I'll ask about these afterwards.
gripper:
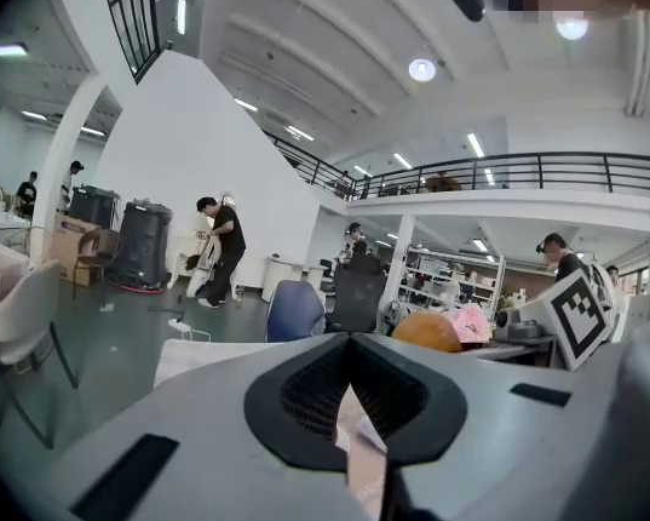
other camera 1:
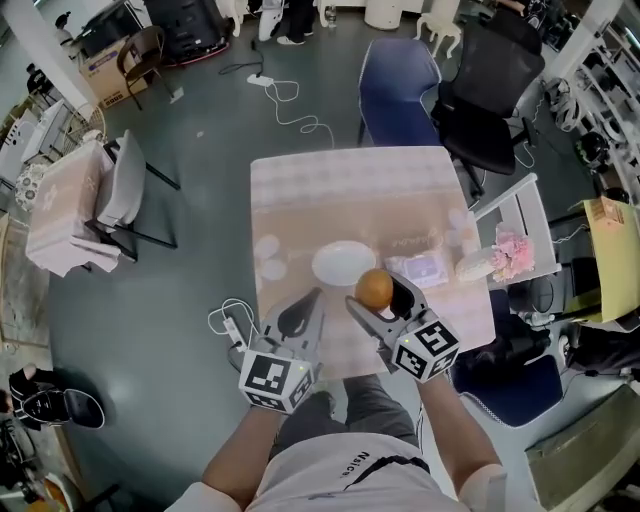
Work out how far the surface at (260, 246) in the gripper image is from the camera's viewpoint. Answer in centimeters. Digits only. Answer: 302
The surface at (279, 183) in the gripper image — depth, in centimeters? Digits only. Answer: 303
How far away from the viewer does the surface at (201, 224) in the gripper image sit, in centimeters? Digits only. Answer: 245
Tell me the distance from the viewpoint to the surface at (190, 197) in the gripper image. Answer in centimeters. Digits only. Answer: 229
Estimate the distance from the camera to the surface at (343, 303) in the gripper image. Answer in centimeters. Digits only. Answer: 160
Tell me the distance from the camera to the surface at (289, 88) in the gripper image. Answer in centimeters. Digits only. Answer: 444
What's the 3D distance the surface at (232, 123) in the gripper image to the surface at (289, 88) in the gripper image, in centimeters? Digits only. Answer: 389
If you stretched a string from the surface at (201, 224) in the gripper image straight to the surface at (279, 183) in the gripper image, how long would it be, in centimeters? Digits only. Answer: 145
